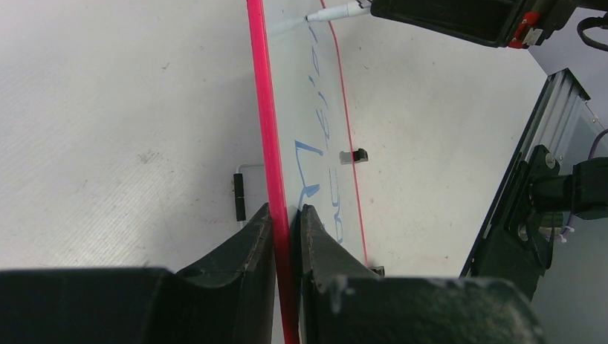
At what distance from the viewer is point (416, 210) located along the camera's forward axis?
0.470 m

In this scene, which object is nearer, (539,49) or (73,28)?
(73,28)

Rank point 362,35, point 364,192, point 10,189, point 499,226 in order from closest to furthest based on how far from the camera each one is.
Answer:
point 10,189, point 364,192, point 362,35, point 499,226

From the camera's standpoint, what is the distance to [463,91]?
1.785ft

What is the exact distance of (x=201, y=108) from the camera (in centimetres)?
36.1

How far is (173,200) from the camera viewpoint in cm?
33.7

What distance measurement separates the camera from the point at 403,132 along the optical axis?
0.479 m

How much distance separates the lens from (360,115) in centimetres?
45.1

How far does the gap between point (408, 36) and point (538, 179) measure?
344mm

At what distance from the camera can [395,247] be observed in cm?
44.5

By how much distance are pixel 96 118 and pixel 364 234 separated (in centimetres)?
33.7

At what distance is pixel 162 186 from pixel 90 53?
0.153 m

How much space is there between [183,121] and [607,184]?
0.576 meters

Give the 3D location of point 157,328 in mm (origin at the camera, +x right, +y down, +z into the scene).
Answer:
(-17, 18, 36)

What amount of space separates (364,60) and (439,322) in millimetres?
475

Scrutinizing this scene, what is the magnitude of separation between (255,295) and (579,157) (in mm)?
829

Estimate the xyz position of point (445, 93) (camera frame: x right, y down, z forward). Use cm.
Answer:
(23.1, -12.9, 52.7)

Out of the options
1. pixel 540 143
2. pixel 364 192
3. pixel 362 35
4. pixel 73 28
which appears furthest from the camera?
pixel 540 143

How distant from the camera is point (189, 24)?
1.209 ft

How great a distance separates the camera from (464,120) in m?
0.536

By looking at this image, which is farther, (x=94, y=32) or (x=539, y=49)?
(x=539, y=49)

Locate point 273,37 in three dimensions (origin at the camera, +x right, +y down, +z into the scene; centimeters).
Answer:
(-1.3, -5.9, 14.2)

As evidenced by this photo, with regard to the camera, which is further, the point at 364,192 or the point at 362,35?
the point at 362,35
